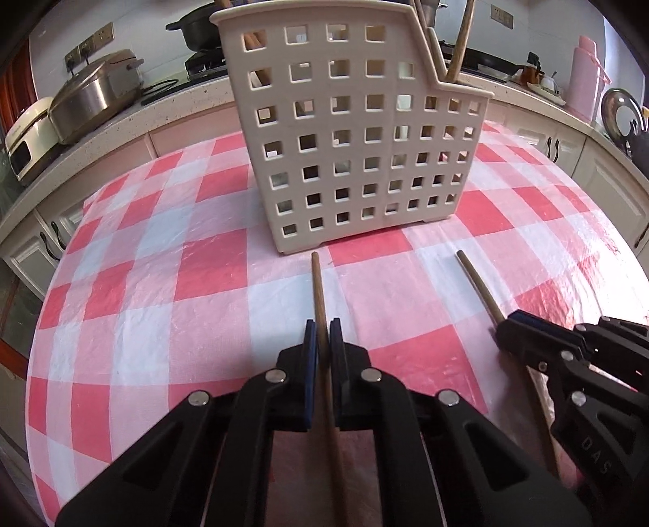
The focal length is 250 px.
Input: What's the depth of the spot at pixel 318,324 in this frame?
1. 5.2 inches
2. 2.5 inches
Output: 1
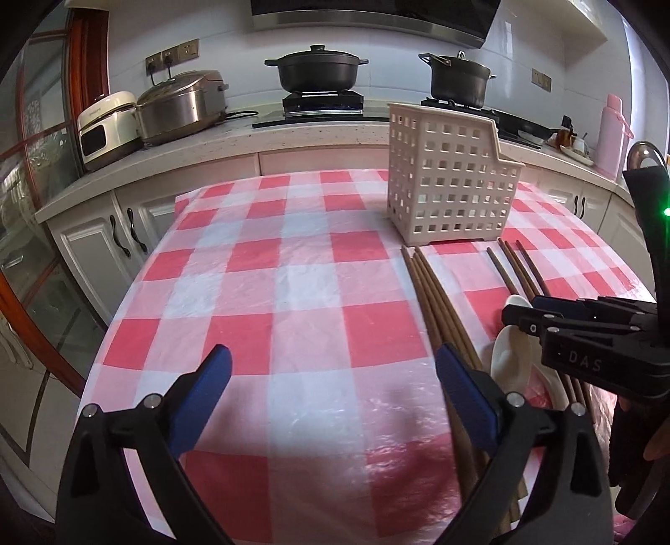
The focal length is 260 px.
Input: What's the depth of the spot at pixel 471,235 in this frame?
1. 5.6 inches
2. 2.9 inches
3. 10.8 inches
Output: 3
